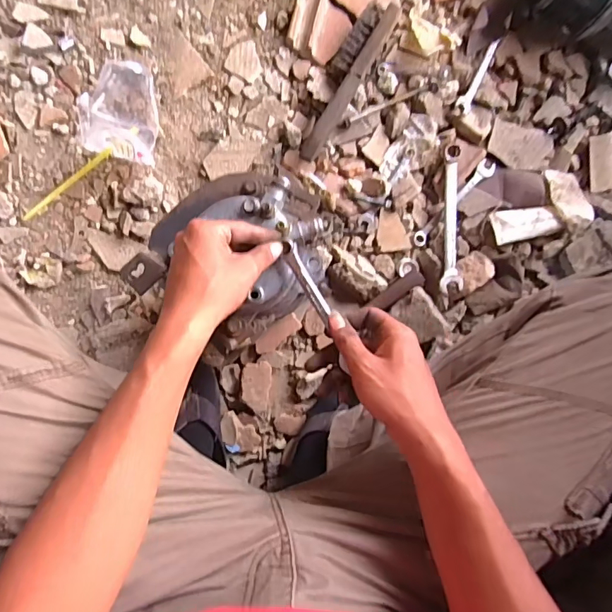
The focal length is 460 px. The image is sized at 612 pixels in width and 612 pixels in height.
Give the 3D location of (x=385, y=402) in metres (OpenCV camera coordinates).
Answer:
(0.061, 0.075, 0.375)

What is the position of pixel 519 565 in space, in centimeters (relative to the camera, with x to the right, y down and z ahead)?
(14.9, 18.4, 35.1)

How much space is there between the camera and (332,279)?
0.652m

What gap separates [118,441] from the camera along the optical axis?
1.013 ft

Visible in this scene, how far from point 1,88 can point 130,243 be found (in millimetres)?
261

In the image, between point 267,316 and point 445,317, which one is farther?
point 445,317

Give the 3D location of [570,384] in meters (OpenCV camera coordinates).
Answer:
(0.218, 0.064, 0.413)

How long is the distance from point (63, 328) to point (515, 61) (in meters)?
0.738

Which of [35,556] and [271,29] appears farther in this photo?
[271,29]

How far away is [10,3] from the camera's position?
568 millimetres

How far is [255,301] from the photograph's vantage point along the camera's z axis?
0.455m

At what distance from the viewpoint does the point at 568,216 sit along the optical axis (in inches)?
26.32

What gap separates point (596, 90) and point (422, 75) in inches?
10.03

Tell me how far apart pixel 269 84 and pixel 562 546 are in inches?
24.03

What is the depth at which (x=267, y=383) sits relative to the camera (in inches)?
25.86

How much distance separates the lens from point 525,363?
1.407ft

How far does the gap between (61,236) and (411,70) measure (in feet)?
1.769

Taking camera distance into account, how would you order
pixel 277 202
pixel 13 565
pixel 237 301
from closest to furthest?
pixel 13 565 → pixel 237 301 → pixel 277 202

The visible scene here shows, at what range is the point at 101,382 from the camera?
0.373 metres

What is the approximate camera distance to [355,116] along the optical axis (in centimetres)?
64.6

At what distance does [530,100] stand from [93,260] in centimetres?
65.5

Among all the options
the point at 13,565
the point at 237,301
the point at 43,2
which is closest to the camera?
the point at 13,565
